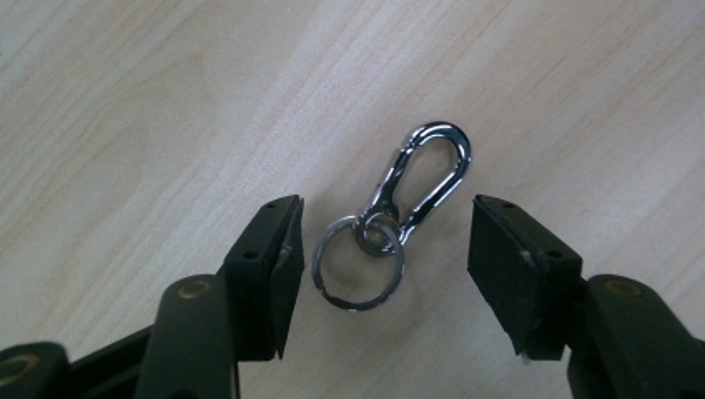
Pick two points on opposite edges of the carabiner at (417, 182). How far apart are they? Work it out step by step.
Physical span ≈ 4.9 cm
Edges: (367, 252), (457, 129)
Span in pixels = √((457 − 367)² + (252 − 129)²) = 152 px
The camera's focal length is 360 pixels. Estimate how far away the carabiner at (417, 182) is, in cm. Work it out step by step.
Distance = focal length × physical span ÷ span in pixels = 360 × 4.9 ÷ 152 = 11.6 cm
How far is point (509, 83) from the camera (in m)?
0.119
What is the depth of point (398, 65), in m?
0.118
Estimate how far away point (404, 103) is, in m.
0.118
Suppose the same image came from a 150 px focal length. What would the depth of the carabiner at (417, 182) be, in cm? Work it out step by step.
Distance = focal length × physical span ÷ span in pixels = 150 × 4.9 ÷ 152 = 4.8 cm
